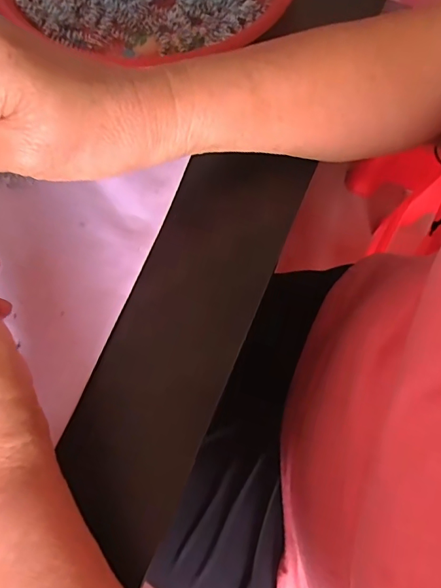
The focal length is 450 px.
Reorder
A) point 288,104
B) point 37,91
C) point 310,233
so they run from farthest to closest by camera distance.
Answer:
point 310,233
point 288,104
point 37,91

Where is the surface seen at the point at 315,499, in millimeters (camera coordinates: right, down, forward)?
(61, 128, 290)

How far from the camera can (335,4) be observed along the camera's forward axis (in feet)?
1.383

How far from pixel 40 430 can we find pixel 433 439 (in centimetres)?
16.6

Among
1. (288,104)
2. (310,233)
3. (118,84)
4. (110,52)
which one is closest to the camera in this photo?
(118,84)

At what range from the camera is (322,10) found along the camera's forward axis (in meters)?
0.430

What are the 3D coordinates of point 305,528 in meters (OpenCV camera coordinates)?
(0.055, 0.147, 0.292)

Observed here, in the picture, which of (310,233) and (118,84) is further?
(310,233)

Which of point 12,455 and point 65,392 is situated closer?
point 12,455

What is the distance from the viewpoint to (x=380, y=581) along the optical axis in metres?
0.181

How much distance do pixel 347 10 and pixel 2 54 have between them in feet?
1.251

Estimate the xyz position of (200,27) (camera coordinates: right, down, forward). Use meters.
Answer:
(-0.015, -0.205, 0.338)

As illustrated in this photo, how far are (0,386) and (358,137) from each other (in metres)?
0.233

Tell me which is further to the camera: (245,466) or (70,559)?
(245,466)

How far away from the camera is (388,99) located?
10.20 inches

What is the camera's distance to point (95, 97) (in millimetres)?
188

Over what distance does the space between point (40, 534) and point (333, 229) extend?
1.029 metres

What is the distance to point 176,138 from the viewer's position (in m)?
0.218

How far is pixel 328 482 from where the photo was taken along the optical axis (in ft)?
0.922

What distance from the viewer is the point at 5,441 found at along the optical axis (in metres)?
0.179

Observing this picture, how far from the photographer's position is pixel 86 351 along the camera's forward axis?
26.4 centimetres

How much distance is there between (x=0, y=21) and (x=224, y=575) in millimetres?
356

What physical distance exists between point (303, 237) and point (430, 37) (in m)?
0.873
